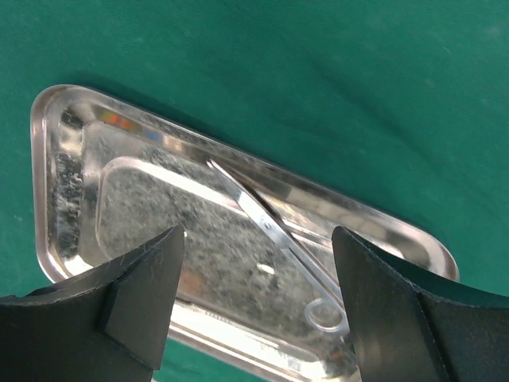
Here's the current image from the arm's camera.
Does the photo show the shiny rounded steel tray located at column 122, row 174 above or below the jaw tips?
Above

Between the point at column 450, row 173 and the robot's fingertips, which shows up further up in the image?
The point at column 450, row 173

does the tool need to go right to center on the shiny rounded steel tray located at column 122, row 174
No

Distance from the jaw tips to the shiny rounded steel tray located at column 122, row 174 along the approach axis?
1.8 in

